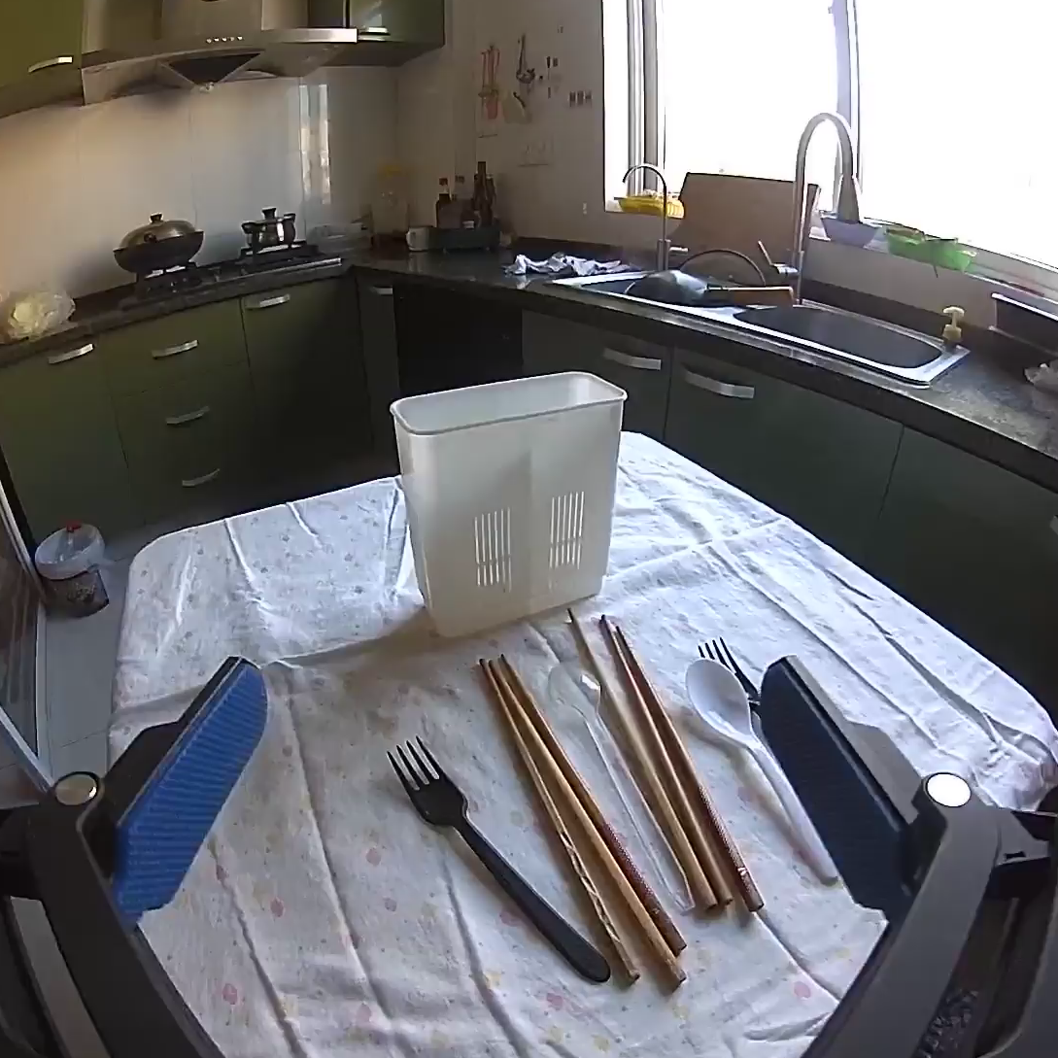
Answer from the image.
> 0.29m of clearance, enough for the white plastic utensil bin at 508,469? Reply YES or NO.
YES
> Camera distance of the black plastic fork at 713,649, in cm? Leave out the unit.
39
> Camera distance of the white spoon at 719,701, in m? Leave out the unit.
0.34
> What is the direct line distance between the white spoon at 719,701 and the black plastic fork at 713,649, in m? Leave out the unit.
0.05
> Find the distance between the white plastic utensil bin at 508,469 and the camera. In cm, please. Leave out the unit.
36
